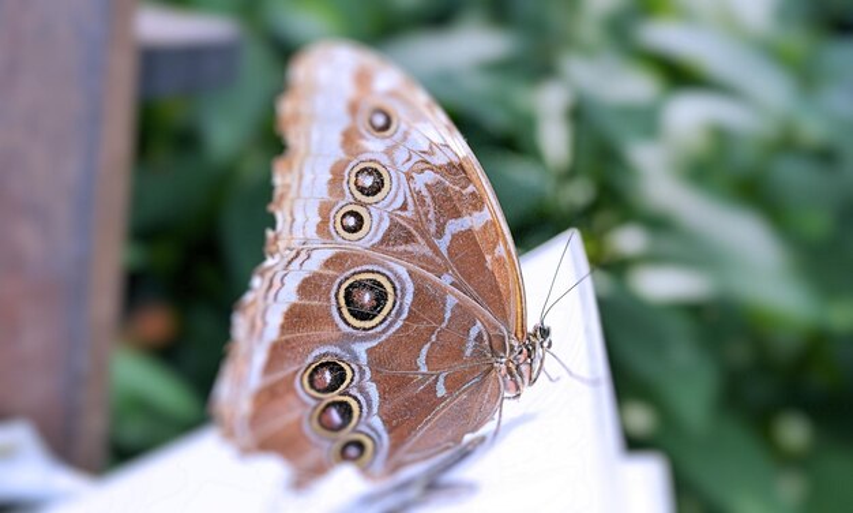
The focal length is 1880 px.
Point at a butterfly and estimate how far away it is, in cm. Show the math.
Pixel: (372, 284)
Edge pixels: (372, 476), (376, 55)
Size in pixels = √((376 - 372)² + (476 - 55)²) = 421 px
Real size ≈ 7.6 cm
Distance = focal length · real size / size in pixels = 1880 · 7.6 / 421 = 33.9 cm
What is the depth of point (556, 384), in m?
0.34
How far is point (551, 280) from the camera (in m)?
0.34
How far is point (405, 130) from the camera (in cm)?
35.0
